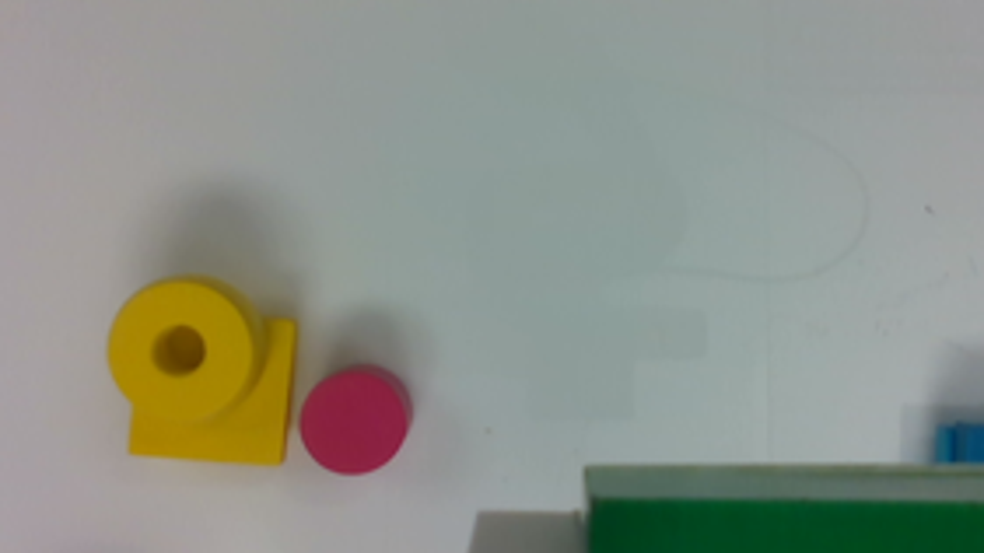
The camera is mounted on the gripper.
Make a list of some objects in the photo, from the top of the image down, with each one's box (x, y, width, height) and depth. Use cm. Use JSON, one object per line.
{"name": "yellow ring", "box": [109, 276, 157, 148], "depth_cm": 35.5}
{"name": "yellow square block", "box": [130, 318, 168, 148], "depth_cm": 35.9}
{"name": "pink cylinder", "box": [301, 364, 112, 112], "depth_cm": 35.4}

